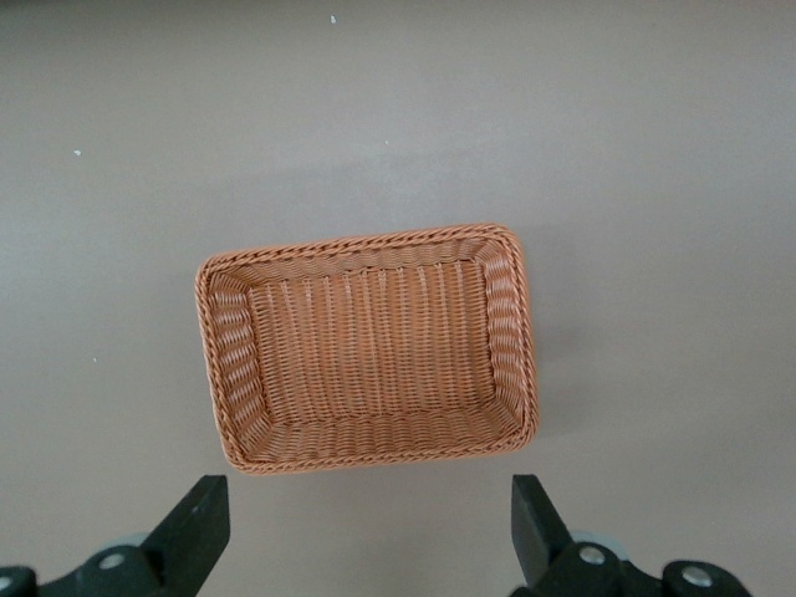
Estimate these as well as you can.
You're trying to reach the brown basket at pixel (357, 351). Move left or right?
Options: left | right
left
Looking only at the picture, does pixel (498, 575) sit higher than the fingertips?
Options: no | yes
no
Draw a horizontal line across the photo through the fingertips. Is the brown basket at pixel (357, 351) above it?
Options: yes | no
yes
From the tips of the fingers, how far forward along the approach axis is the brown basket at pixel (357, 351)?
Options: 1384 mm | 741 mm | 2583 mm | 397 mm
397 mm
